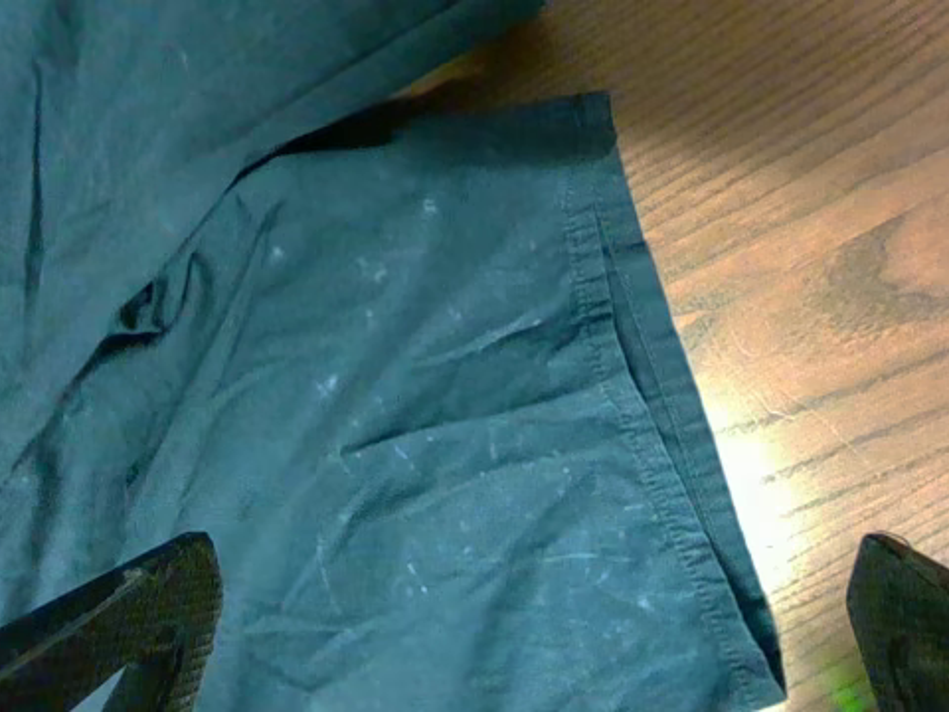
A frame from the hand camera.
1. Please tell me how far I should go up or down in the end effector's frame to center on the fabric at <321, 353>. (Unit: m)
down by 0.029 m
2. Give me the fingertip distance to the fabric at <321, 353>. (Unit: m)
0.169 m
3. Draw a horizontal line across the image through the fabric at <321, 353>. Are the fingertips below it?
yes
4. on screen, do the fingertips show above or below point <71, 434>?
below
